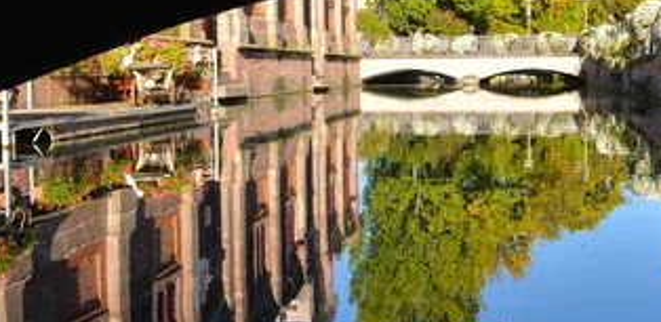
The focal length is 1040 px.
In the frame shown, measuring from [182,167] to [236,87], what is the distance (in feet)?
61.9

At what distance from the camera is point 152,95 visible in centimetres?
2504

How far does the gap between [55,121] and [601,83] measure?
112ft

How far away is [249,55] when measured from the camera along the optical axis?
1351 inches

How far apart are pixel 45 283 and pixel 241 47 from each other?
2592cm

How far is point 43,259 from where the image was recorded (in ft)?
24.4

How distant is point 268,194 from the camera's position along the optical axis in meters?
11.3

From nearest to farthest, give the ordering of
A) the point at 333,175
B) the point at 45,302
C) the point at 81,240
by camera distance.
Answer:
the point at 45,302 → the point at 81,240 → the point at 333,175

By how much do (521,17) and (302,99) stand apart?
1359 inches

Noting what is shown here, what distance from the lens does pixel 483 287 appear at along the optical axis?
6713mm

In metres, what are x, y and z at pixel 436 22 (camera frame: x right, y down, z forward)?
(6.66, -8.71, 64.91)

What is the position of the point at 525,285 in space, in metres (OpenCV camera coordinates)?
(1.28, 0.82, 6.83)

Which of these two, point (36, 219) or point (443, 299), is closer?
point (443, 299)

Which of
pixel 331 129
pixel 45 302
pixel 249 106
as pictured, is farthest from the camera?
pixel 249 106

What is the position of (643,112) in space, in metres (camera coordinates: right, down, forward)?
(8.01, -1.24, 26.53)

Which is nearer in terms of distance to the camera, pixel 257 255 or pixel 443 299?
pixel 443 299

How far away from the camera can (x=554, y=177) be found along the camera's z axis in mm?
12449

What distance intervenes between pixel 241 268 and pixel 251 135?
11191mm

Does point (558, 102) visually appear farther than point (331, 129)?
Yes

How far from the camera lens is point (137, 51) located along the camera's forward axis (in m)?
23.6

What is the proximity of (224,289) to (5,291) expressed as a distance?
1421mm

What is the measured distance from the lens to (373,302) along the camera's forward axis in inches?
252

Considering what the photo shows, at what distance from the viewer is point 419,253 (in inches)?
309
